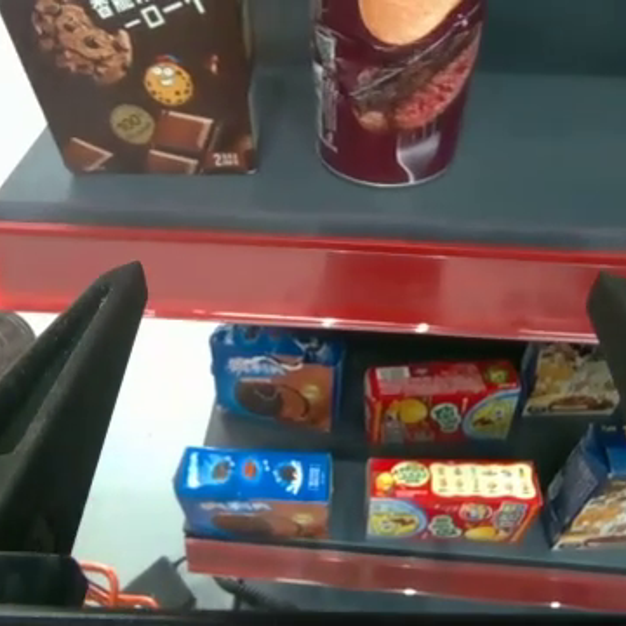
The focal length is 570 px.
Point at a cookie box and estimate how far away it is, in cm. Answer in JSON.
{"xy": [470, 501], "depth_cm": 49.9}
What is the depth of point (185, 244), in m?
0.237
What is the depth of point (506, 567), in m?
0.542
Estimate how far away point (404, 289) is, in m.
0.236
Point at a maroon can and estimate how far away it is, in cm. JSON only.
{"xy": [397, 46], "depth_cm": 20.7}
